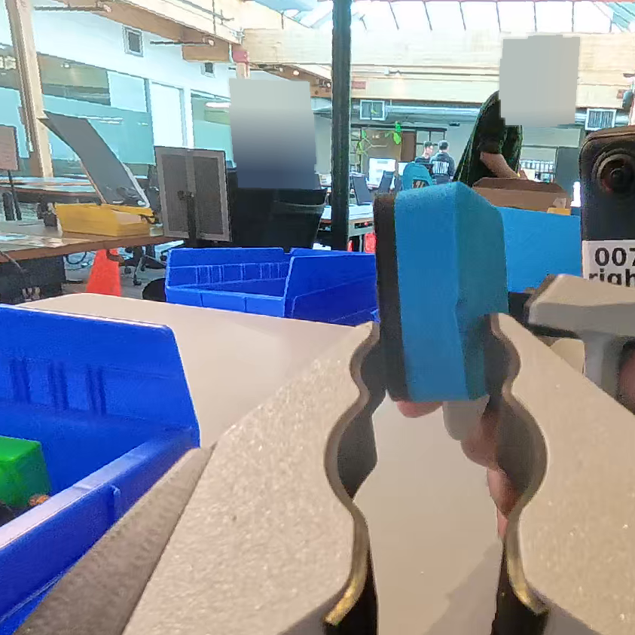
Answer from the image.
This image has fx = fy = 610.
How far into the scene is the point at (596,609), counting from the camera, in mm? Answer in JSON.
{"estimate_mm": 60}
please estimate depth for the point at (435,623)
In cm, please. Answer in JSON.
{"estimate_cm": 24.3}
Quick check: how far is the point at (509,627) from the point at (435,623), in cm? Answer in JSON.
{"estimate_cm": 19.9}
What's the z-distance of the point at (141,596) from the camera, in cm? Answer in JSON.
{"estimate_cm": 7.3}
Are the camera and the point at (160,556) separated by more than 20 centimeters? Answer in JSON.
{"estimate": false}
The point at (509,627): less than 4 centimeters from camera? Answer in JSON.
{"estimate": false}
